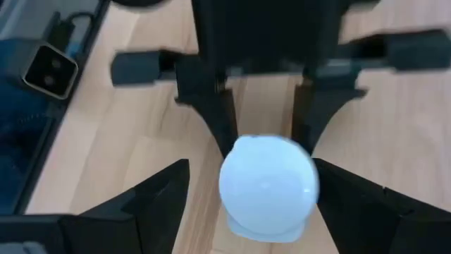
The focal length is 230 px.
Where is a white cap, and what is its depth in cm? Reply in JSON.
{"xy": [268, 176], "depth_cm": 8.6}
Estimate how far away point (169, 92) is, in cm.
22.8
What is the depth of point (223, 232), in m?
0.185
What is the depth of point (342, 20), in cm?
7.4
